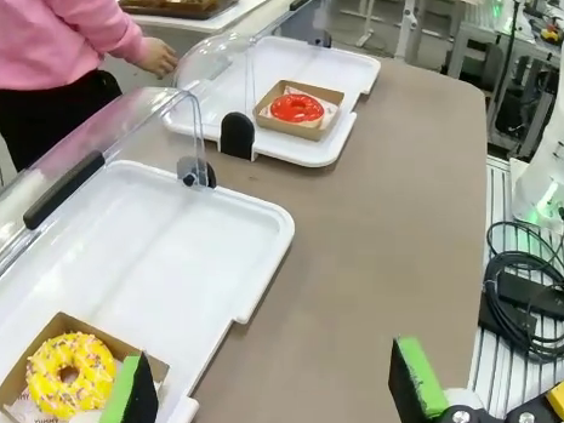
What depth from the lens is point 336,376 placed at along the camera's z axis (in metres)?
0.43

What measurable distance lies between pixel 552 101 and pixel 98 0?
2226 millimetres

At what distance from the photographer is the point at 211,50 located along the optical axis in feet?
2.02

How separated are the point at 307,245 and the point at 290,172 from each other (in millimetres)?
149

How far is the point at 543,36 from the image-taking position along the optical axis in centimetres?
188.7

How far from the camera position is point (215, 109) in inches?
26.57

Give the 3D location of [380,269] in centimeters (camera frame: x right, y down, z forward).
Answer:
(12.5, 7.3, 54.3)

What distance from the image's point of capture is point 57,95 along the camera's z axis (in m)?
0.74

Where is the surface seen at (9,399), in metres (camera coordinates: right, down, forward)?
(-0.272, 0.188, 0.351)

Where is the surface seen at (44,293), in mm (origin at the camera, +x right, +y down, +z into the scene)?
(-284, 98, 467)

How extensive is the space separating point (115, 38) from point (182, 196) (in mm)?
364

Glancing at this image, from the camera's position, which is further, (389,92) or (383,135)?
(389,92)

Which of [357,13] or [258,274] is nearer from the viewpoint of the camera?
[258,274]

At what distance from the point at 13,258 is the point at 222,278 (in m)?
0.26

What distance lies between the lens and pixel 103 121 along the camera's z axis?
41.2 cm

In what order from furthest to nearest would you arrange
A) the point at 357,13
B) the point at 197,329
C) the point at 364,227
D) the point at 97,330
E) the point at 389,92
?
1. the point at 357,13
2. the point at 389,92
3. the point at 364,227
4. the point at 197,329
5. the point at 97,330

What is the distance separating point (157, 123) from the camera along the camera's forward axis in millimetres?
433

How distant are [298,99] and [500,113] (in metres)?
1.98

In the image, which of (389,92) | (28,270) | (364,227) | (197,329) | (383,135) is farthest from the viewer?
(389,92)

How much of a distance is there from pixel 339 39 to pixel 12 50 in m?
3.09

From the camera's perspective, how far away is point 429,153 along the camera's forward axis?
74.2cm

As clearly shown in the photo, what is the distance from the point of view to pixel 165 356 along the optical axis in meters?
0.43

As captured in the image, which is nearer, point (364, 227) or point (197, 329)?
point (197, 329)
